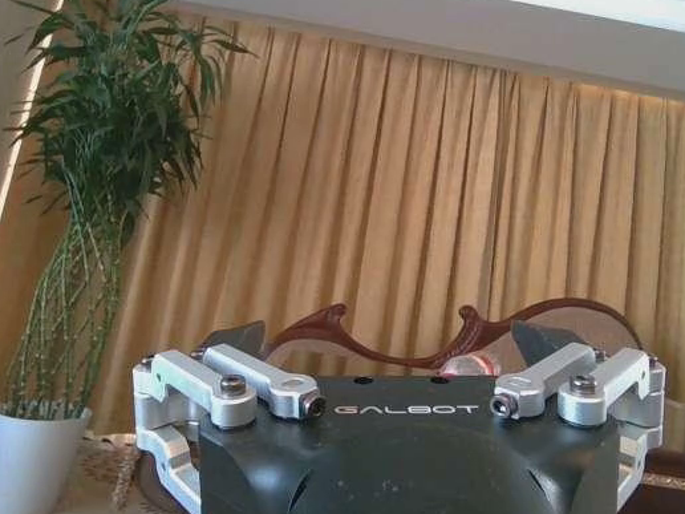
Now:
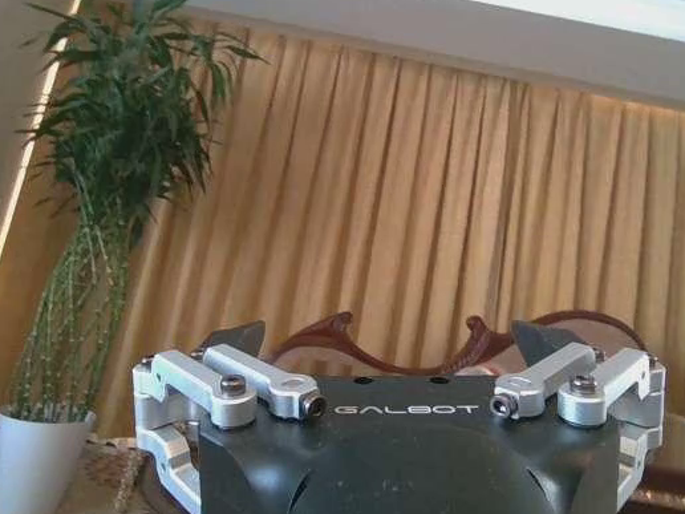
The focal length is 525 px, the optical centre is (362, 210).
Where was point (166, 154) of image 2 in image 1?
[156, 150]
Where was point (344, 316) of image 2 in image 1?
[338, 308]
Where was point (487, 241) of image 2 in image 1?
[479, 231]
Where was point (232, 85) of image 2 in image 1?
[222, 80]
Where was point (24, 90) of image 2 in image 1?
[11, 88]
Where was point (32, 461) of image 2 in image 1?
[29, 459]
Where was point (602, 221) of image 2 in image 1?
[592, 209]
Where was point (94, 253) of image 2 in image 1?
[86, 250]
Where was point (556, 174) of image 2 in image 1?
[547, 163]
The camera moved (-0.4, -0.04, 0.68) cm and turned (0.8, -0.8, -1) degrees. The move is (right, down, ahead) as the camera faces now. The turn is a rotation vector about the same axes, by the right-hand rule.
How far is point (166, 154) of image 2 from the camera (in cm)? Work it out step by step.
In image 1: (156, 150)
Lens distortion: small
Without the rotation = (156, 150) rotated by (-0.8, 0.8, 1) degrees = (166, 154)
Shift in x = 166 - 166 = 0 px, too small to triangulate
Estimated depth ≈ 209.4 cm
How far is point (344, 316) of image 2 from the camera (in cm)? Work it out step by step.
In image 1: (338, 308)
Lens distortion: small
Without the rotation = (338, 308) rotated by (-0.8, 0.8, 1) degrees = (344, 315)
Shift in y = 315 - 316 = -1 px, too small to triangulate
Estimated depth ≈ 219.1 cm
